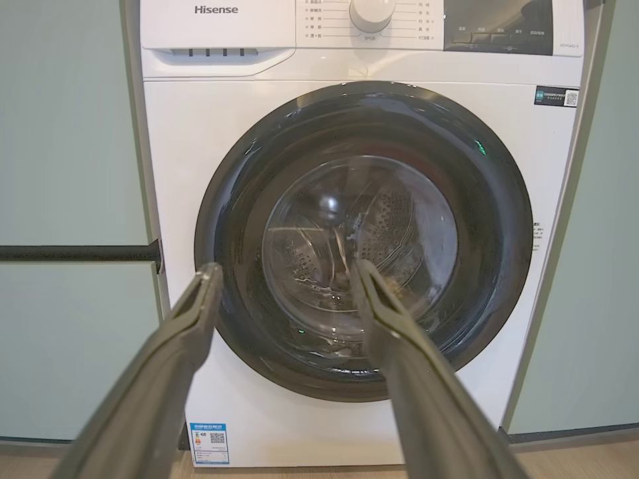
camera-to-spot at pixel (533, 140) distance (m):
0.485
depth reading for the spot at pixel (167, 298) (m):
0.511
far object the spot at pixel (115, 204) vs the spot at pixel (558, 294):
spot at pixel (558, 294)
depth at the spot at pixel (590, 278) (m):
0.586
